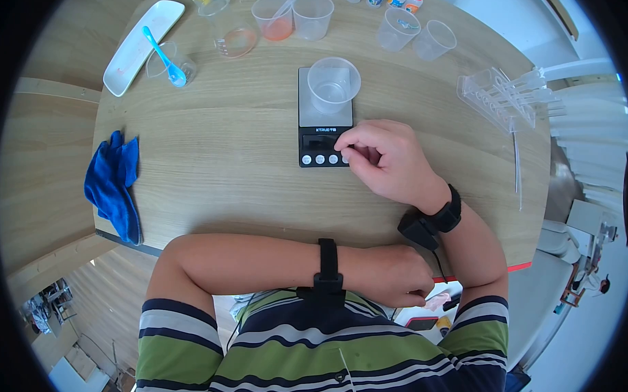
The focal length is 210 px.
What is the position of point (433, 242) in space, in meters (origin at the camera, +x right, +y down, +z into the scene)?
(0.174, 0.068, 0.267)

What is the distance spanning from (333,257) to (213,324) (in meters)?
0.176

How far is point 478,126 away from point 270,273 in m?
0.403

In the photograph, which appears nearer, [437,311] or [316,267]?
[316,267]

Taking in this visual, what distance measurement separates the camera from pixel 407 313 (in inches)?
25.76

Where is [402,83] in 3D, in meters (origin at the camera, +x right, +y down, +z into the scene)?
(0.133, -0.170, 0.264)

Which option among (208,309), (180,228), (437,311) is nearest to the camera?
(208,309)

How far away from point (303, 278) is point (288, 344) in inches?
4.08

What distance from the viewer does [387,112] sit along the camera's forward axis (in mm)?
270

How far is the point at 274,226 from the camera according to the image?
29.2 centimetres

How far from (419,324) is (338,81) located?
898 millimetres

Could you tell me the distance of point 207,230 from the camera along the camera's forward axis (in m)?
0.287

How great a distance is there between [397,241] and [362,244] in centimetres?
5.7

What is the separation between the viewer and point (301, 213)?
0.950 ft

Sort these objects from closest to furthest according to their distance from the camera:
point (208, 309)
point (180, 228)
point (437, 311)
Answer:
point (208, 309) < point (180, 228) < point (437, 311)

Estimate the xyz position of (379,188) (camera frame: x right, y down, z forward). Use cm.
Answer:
(7.6, -0.9, 23.5)

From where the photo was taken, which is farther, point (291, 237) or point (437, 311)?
point (437, 311)

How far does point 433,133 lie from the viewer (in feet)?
0.900

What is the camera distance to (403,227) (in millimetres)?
273

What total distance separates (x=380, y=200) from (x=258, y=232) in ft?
0.594

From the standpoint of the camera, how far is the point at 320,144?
26.3 cm

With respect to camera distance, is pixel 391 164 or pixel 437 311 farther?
pixel 437 311

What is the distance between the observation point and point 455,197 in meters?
0.238
